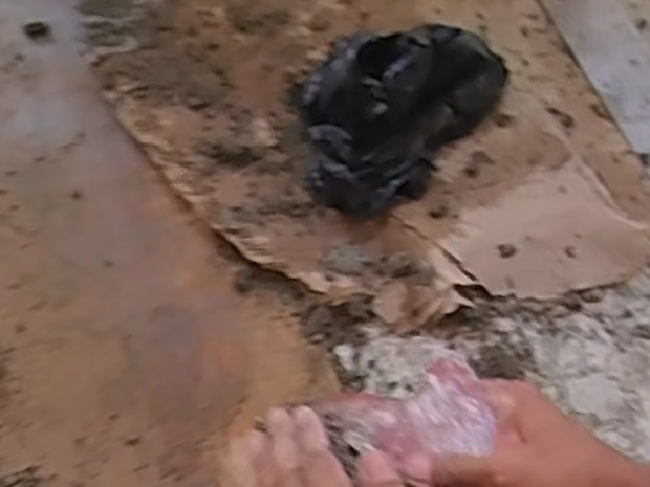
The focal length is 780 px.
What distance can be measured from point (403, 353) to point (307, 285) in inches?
4.18

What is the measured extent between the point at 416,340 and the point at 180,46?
444 mm

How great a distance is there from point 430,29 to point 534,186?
7.79 inches

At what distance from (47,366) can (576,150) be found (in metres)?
0.557

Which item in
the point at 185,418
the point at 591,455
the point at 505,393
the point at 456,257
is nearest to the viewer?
the point at 591,455

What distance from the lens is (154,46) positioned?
35.44 inches

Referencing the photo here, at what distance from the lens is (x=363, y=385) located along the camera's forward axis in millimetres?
673

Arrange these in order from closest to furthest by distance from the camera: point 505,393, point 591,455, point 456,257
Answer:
point 591,455 < point 505,393 < point 456,257

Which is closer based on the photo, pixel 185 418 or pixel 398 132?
pixel 185 418

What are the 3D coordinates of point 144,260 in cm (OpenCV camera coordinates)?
(-17.5, 1.6, 74.6)

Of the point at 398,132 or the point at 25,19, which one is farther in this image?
the point at 25,19

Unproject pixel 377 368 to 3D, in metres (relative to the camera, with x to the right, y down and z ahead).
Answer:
(0.047, 0.111, 0.689)

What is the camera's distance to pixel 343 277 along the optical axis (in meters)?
0.731

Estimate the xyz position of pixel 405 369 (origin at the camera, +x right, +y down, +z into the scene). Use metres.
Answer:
(0.070, 0.111, 0.687)

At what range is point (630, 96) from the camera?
0.845 meters

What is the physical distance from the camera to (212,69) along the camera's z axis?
882 mm

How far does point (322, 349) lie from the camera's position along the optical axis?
69.2 cm

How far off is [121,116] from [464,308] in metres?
0.416

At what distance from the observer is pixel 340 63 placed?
0.811 meters

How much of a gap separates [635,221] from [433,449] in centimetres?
39.9

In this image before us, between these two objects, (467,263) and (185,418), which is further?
(467,263)

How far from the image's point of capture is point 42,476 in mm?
626

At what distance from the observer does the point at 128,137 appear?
82.7cm
